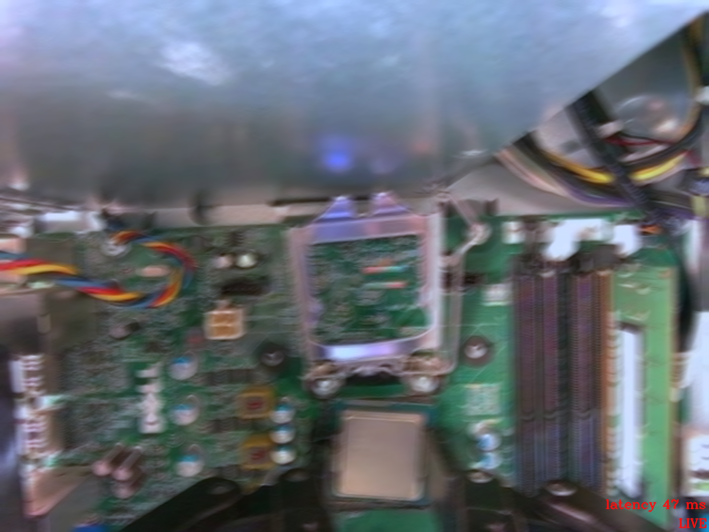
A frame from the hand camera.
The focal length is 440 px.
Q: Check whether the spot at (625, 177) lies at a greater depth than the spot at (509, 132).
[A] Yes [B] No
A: [A]
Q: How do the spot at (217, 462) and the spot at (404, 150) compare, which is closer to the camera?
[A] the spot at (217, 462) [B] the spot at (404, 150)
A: [B]
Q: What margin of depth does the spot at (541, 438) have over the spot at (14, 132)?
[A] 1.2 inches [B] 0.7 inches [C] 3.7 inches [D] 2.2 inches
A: [C]
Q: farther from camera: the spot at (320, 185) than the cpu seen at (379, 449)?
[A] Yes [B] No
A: [B]
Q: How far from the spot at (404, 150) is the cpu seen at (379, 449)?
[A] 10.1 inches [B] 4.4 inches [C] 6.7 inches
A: [B]
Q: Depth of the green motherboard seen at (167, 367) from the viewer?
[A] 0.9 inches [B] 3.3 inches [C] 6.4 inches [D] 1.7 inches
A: [C]
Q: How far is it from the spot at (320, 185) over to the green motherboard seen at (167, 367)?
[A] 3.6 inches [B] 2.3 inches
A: [A]
